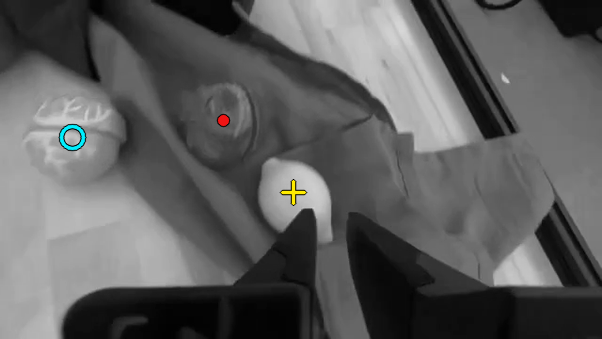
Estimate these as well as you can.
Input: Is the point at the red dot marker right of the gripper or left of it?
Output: From the hand's current position, the point at the red dot marker is to the left.
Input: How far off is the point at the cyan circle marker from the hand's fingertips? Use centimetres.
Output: The straight-line distance between the gripper tips and the point at the cyan circle marker is 14.9 centimetres.
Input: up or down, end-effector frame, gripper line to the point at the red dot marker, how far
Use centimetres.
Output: For the arm to point straight at the point at the red dot marker, its up/down shift in the gripper's own frame is 2.2 centimetres up.
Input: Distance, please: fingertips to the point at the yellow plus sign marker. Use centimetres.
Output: The point at the yellow plus sign marker sits 7.1 centimetres from the gripper's fingertips.
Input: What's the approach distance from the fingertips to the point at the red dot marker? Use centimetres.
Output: The forward distance from the fingertips along the tool axis to the point at the red dot marker is 7.4 centimetres.
